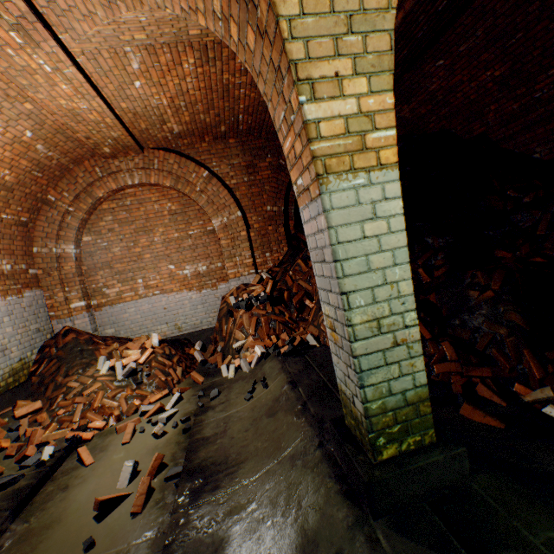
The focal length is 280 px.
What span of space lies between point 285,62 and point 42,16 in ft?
10.5

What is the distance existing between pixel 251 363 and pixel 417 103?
626cm

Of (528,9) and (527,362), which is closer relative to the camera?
(527,362)

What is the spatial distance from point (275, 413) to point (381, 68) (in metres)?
3.05

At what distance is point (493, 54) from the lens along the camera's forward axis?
4.36 m

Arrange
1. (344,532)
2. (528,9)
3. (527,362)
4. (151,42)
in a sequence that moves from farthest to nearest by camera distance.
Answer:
(528,9)
(151,42)
(527,362)
(344,532)

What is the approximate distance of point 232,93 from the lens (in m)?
4.71

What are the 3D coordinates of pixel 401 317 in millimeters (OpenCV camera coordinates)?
(718, 233, 1602)

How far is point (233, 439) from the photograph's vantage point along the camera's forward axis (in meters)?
2.98

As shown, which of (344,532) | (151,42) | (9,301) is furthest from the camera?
(9,301)

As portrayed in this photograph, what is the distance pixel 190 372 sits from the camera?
5.67m

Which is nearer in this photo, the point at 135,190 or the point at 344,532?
the point at 344,532

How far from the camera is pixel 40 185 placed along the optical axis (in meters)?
5.42

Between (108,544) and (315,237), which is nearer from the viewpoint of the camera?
(315,237)

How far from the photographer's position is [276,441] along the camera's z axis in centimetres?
260

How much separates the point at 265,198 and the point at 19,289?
17.3 ft

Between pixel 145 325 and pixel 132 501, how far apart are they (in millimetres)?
4500

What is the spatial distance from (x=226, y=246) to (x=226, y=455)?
4.64m

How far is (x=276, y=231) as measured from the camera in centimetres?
661

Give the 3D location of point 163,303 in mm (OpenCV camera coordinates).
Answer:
(-2750, 638, 6691)

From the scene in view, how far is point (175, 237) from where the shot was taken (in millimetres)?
6668

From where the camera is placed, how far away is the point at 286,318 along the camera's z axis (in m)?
5.45

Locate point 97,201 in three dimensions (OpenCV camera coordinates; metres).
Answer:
(-3.97, -1.67, 6.12)
